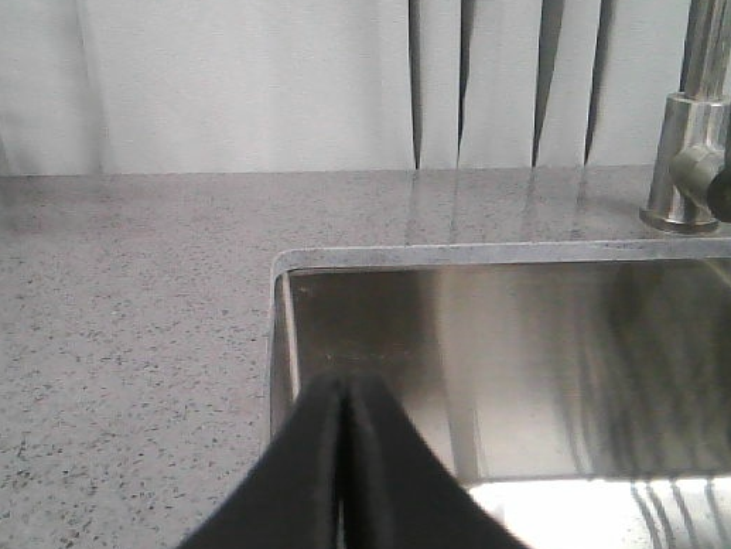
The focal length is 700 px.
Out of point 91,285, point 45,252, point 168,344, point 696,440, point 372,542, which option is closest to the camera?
point 372,542

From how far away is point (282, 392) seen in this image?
13.56 inches

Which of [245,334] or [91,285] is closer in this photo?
[245,334]

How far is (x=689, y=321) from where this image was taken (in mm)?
515

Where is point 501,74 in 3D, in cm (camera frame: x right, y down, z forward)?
(11.6, -17.2, 59.8)

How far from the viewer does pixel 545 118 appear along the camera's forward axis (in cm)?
62.2

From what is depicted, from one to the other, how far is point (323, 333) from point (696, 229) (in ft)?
0.89

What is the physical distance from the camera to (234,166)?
617 millimetres

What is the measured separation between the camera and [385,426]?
97 millimetres

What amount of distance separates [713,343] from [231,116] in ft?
1.38

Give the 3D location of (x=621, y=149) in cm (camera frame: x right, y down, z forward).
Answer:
(23.2, -11.4, 64.1)

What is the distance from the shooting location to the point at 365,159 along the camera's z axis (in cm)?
62.4

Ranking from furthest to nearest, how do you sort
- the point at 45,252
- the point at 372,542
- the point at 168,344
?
1. the point at 45,252
2. the point at 168,344
3. the point at 372,542

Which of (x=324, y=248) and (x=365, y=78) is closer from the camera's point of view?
(x=324, y=248)

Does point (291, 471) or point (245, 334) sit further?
point (245, 334)

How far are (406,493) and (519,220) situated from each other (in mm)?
458

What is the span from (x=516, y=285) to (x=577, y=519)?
0.18 m

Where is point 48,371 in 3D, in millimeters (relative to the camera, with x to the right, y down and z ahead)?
(-150, 46, 331)

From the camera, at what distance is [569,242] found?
0.49 meters

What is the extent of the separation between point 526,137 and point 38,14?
1.382 feet

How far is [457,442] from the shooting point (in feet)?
1.77

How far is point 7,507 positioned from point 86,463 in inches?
1.22

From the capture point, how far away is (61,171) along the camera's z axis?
0.60 meters
